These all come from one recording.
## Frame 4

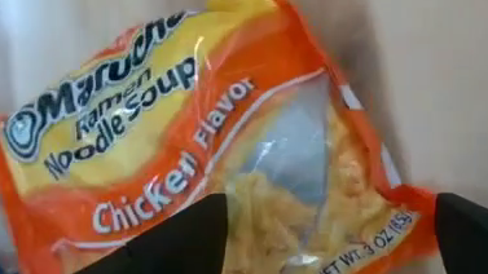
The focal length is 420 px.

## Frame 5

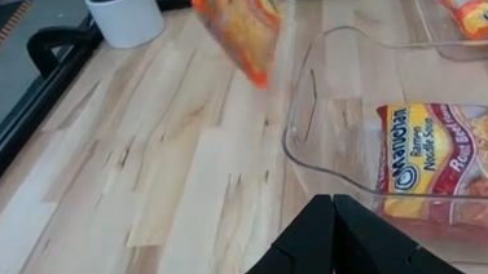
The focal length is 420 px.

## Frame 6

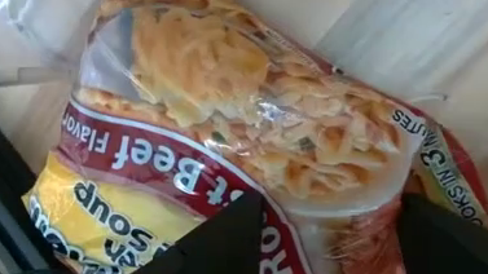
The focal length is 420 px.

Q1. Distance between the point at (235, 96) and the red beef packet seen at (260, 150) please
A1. 14 mm

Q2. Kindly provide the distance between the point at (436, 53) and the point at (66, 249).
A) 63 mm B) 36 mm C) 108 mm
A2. C

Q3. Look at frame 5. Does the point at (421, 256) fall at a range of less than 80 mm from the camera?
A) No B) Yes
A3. B

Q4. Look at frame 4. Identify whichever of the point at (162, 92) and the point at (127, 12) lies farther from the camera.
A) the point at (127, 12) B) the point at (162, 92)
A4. A

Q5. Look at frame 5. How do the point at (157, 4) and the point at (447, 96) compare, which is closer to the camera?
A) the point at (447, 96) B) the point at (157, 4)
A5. A

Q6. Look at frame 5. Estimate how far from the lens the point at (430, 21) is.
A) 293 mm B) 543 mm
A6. B

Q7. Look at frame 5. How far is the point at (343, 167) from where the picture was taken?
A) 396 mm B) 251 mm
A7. A

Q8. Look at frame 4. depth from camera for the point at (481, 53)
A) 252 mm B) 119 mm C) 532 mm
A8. B

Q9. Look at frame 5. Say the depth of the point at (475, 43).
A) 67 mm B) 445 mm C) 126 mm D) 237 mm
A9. B

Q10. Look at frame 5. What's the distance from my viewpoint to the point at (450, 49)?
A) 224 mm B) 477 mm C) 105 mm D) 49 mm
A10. B

